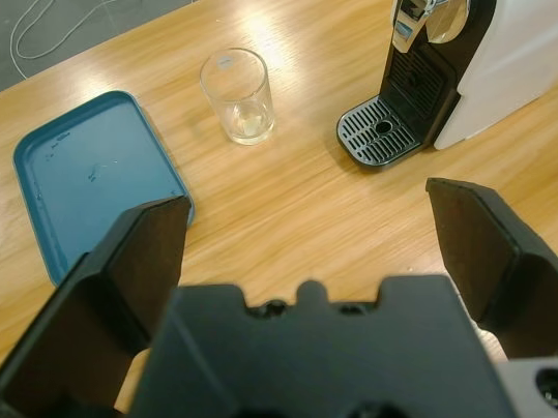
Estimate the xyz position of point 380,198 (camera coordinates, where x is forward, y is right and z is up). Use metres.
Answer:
(0.346, 0.117, 0.013)

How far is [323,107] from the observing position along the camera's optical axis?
15.88 inches

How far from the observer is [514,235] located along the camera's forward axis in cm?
7.1

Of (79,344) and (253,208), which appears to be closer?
(79,344)

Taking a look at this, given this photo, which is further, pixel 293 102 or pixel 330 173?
pixel 293 102

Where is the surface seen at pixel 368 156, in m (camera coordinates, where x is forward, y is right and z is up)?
(0.340, 0.100, 0.059)

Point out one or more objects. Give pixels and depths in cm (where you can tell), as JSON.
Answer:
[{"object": "metal drip grille", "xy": [382, 131], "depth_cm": 35.2}, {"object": "clear glass", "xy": [238, 95]}]

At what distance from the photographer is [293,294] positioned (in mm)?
320

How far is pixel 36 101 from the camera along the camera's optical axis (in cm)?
46.4

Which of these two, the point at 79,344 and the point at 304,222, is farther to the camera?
the point at 304,222

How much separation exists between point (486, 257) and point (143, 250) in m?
0.096

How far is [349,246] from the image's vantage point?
330mm

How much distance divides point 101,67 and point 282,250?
38.4cm

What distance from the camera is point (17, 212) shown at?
399 mm

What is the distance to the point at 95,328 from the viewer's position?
2.95 inches

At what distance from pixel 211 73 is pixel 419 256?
30.5cm

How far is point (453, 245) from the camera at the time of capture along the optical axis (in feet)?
0.315
